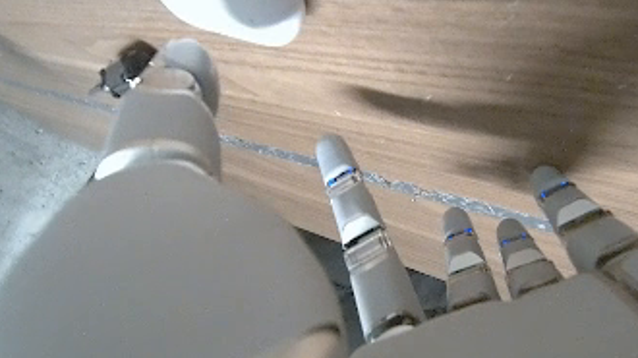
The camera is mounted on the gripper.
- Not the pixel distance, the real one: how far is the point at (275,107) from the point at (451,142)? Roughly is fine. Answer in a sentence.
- The straight-line distance between the point at (275,107) and the point at (451,142) is 11cm.
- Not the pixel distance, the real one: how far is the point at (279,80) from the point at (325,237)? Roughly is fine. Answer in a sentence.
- The straight-line distance between the point at (279,80) and the point at (325,237) is 41cm.
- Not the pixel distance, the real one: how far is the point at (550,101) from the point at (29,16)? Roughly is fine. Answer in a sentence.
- The straight-line distance between the point at (550,101) and the point at (29,16) is 35cm.
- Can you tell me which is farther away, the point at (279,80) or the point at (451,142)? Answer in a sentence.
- Comparing the point at (279,80) with the point at (451,142), the object at greater depth is the point at (279,80).
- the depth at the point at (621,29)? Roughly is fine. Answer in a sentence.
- In camera coordinates, the point at (621,29) has a depth of 10cm.
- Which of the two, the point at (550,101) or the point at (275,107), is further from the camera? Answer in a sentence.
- Of the pair the point at (550,101) and the point at (275,107), the one farther out is the point at (275,107).
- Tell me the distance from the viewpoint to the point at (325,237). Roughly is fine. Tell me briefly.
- Measured from the camera, the point at (325,237) is 62cm away.
